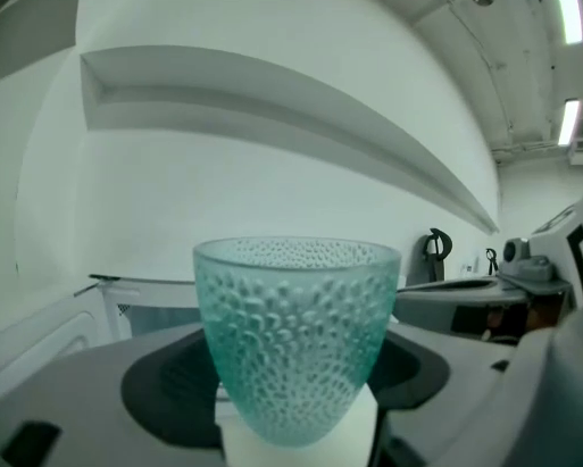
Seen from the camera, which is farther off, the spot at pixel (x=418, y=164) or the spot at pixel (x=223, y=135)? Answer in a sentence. For the spot at pixel (x=418, y=164) versus the spot at pixel (x=223, y=135), the deeper object is the spot at pixel (x=418, y=164).
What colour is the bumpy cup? Translucent teal
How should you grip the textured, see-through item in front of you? Hold it gently but securely around its sides, as it may be breakable.
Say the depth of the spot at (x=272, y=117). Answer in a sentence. Seen from the camera, the spot at (x=272, y=117) lies at a depth of 47.0 centimetres.
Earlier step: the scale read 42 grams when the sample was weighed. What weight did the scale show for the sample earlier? The scale showed 42 grams.
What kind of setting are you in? An indoor room with white walls
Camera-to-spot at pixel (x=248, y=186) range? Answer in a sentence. The distance between the lens and the spot at pixel (x=248, y=186) is 45.6 centimetres.
